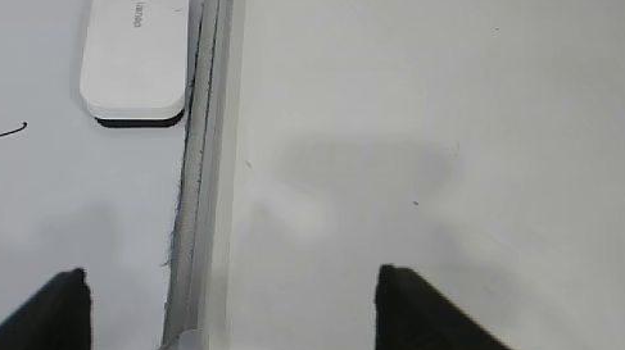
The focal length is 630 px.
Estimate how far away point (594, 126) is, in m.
0.392
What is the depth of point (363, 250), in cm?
33.8
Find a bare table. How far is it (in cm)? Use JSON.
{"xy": [439, 85], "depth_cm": 40.9}
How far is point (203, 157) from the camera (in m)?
0.361
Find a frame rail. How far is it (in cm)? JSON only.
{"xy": [202, 150], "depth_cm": 36.3}
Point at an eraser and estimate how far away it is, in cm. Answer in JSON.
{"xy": [136, 45], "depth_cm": 37.0}
